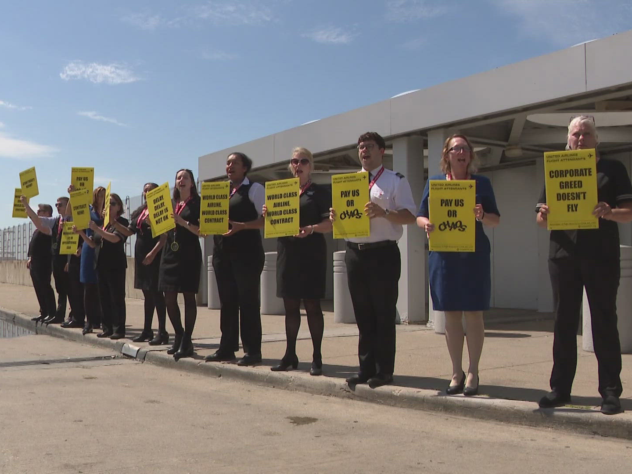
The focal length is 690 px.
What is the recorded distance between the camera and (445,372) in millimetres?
6515

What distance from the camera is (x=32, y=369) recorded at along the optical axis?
7.65 m

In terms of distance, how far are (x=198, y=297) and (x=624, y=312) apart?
1057 centimetres

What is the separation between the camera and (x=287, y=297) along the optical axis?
21.2 feet

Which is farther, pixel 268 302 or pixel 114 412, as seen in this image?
pixel 268 302

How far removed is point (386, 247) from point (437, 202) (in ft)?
2.56

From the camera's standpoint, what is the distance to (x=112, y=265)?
9370mm

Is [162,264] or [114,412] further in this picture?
[162,264]

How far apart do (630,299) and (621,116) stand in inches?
154

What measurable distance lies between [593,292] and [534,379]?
1644 mm

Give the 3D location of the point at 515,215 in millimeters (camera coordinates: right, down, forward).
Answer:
(4141, -451, 14202)

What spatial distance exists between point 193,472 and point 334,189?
9.02 ft

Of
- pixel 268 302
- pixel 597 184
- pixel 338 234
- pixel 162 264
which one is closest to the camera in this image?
pixel 597 184

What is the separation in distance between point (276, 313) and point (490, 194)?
8.96 meters

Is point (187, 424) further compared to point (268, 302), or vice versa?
point (268, 302)

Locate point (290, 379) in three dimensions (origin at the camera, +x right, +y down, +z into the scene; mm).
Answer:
(-238, 1327, 6435)

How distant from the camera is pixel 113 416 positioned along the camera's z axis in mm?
5268

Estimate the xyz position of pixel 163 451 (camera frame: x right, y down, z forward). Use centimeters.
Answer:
(-94, 131, 425)

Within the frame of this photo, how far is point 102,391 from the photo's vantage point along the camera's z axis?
249 inches

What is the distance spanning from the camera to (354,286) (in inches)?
233

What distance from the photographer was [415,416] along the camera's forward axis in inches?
206

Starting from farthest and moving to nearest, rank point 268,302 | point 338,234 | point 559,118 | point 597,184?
point 268,302 > point 559,118 > point 338,234 > point 597,184

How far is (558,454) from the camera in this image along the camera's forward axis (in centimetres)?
409
